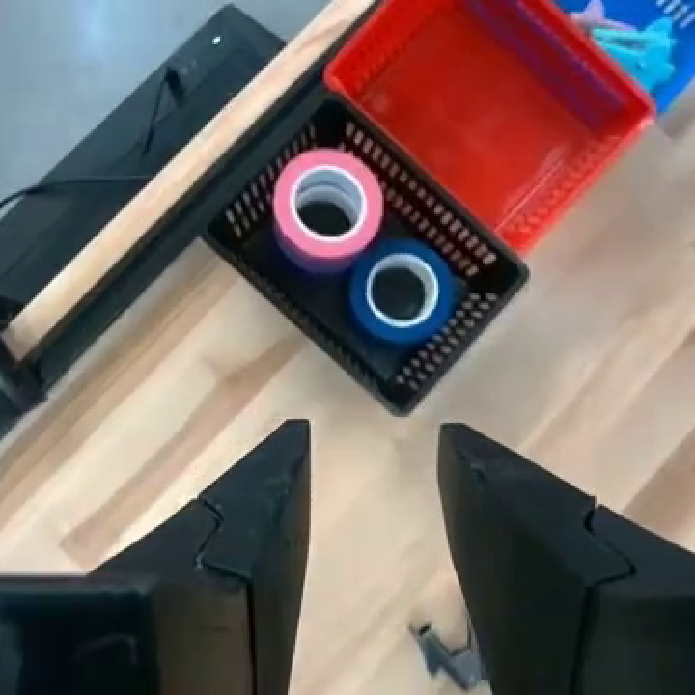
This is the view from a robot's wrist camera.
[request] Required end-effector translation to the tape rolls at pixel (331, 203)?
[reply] The gripper-frame move from the fingertips to the tape rolls at pixel (331, 203) is 0.5 centimetres left, 1.0 centimetres up and 30.3 centimetres forward.
